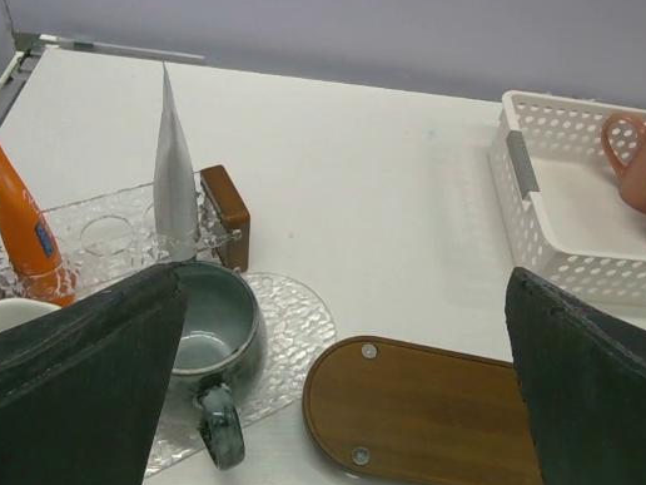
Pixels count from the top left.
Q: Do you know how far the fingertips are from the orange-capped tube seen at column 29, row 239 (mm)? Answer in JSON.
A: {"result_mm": 275}
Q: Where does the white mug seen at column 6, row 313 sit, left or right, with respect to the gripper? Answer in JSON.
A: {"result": "left"}
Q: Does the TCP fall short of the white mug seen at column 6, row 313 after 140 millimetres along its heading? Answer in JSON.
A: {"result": false}
